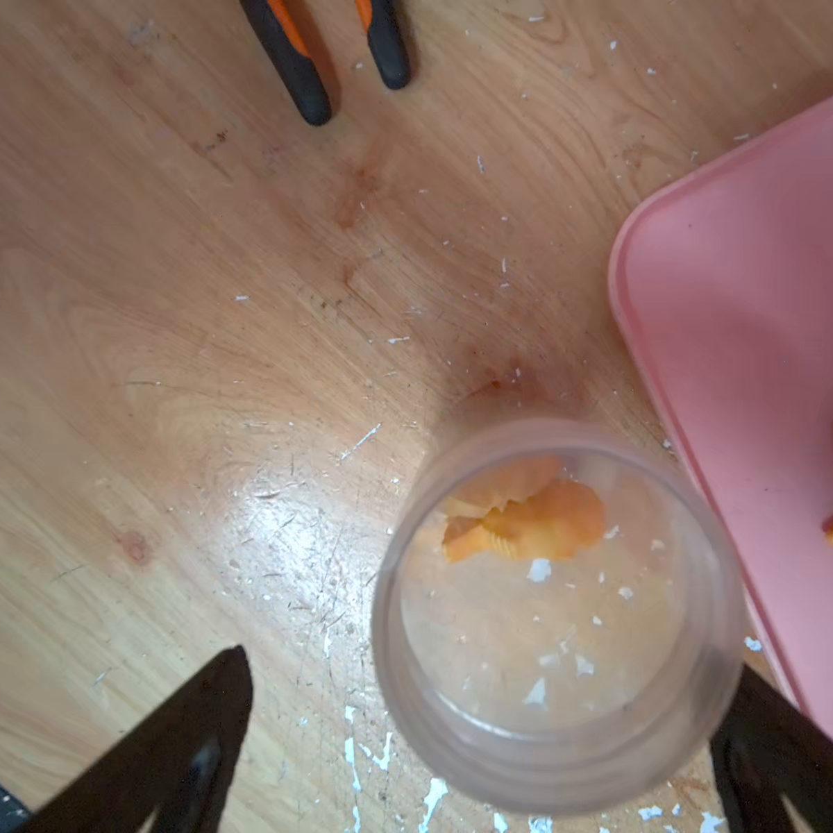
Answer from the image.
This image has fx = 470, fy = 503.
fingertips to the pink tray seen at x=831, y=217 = 8.5 in
